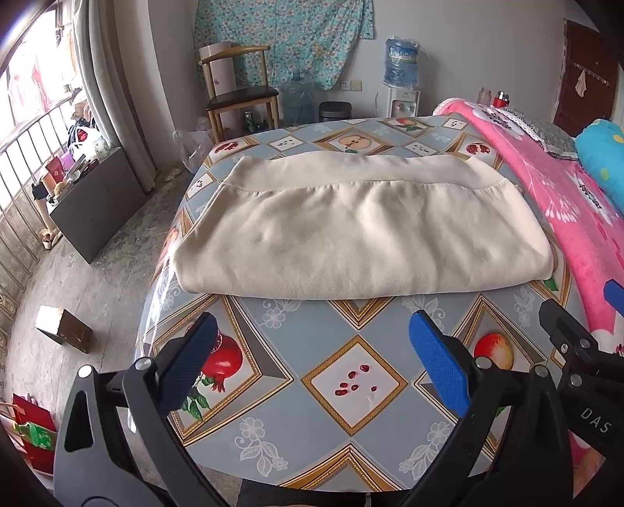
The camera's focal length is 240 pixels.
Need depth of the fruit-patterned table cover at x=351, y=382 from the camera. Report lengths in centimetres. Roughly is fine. about 18 centimetres
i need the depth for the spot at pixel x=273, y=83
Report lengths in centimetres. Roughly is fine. about 154 centimetres
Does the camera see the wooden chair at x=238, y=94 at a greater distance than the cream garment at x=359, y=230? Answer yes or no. yes
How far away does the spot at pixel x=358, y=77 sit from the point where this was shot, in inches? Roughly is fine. about 60 inches
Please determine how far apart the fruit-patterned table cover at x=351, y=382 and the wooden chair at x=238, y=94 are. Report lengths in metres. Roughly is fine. about 1.50 metres
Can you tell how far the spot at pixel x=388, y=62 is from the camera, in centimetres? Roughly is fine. about 131 centimetres
